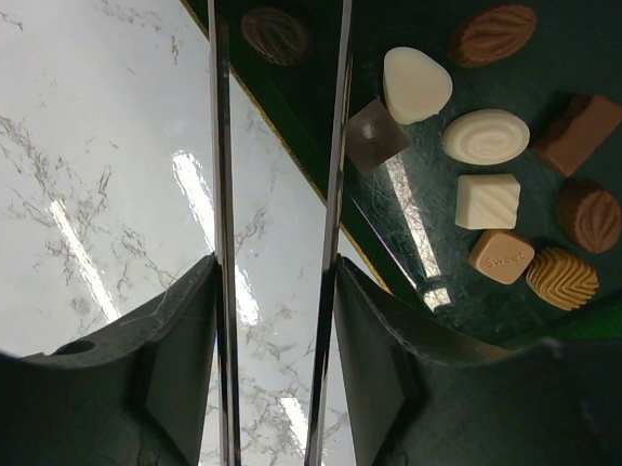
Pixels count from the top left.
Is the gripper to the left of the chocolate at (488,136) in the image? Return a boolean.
true
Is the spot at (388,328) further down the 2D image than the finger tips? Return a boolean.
true
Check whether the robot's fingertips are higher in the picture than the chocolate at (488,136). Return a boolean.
false
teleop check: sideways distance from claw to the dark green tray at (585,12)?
right: 14.1 centimetres
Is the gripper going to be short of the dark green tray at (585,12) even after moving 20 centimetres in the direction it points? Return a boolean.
false
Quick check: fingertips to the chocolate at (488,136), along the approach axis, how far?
about 7.1 centimetres
